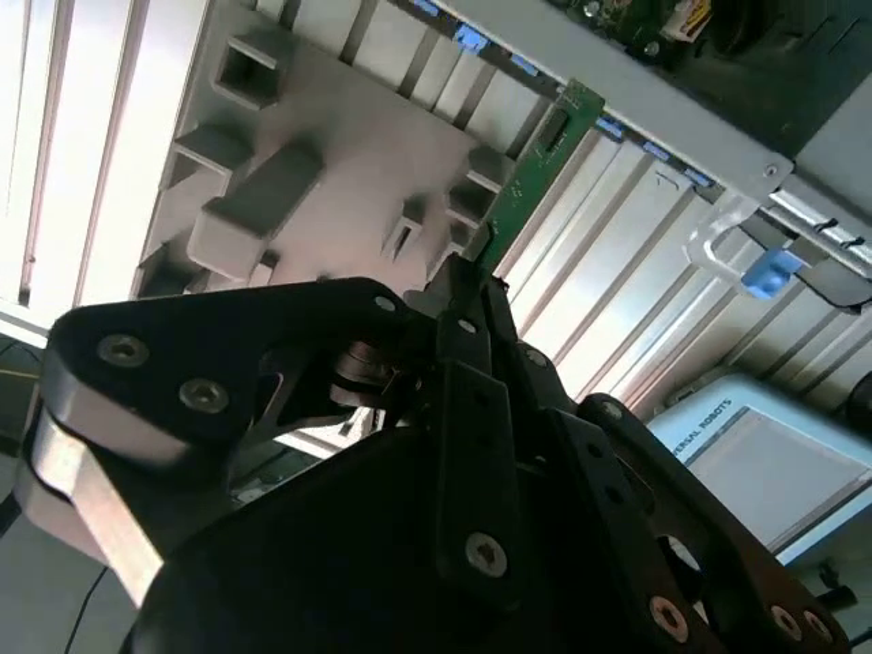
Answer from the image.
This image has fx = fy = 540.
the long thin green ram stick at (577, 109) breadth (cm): 1.2
